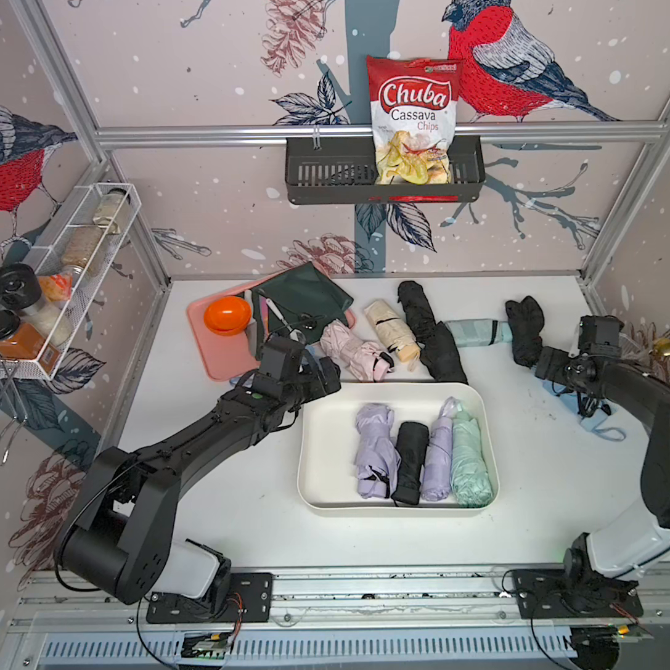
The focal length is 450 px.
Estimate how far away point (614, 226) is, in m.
1.126
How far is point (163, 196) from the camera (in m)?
1.092
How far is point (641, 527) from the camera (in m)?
0.542
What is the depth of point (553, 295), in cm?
121.3
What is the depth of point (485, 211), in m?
1.153
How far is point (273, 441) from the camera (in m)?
0.928
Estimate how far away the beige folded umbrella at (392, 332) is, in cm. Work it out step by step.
Actual size: about 18.3 cm
Endpoints: (369, 303), (415, 360)
Size in pixels = sqrt((415 - 369)^2 + (360 - 303)^2) = 73 px
Distance from the camera = focal length * actual size / size in pixels = 450 * 18.3 / 73 = 112.8 cm
